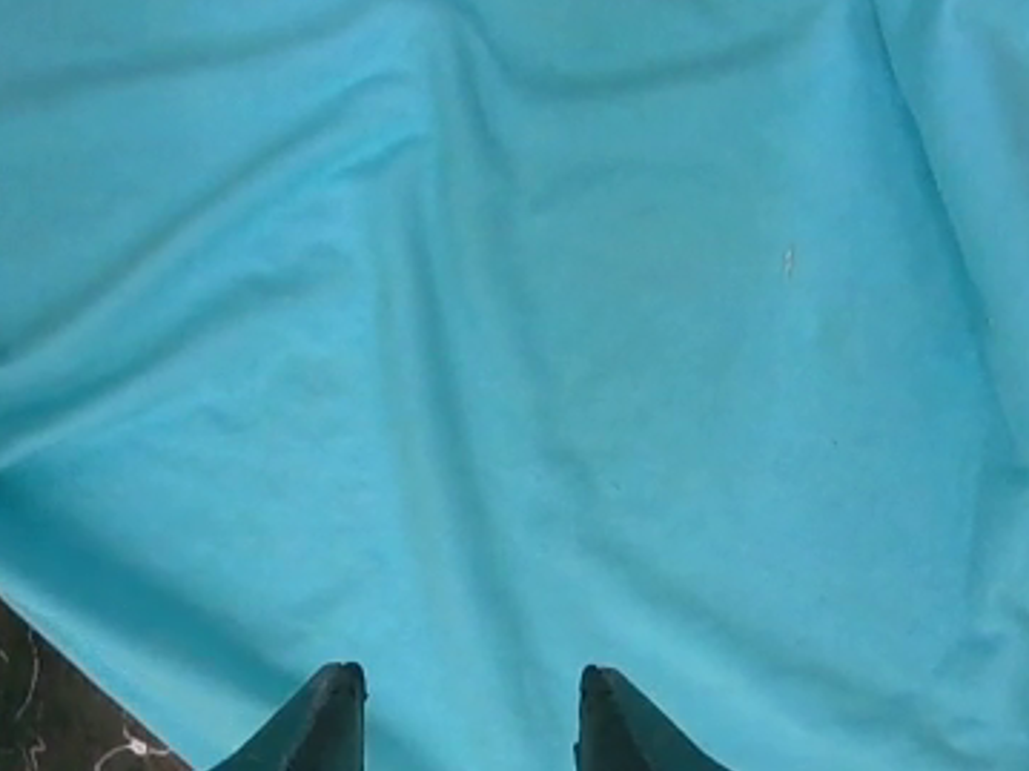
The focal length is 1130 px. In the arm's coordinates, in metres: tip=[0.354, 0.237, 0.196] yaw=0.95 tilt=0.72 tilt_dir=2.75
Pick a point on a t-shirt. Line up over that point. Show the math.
T-shirt: at (497, 222)
Going straight down, the gripper lands at: (593, 509)
Error right in the picture ≈ -0.027 m
Error up in the picture ≈ 0.080 m
Picture right, in the arm's axes = (cos(yaw), sin(yaw)) = (cos(0.95), sin(0.95)) = (0.582, 0.813)
Picture up, in the arm's axes = (-sin(yaw), cos(yaw)) = (-0.813, 0.582)
Move = error right × picture right + error up × picture up = -0.027 × (0.582, 0.813) + 0.080 × (-0.813, 0.582) = (-0.081, 0.025) m
Target = tip + move = (0.354, 0.237) + (-0.081, 0.025) = (0.273, 0.262) m
Length of the move = √((-0.081)² + 0.025²) = 0.085 m
Lined up before the move (within 0.02 m)? 0.085 ≥ 0.02, so no
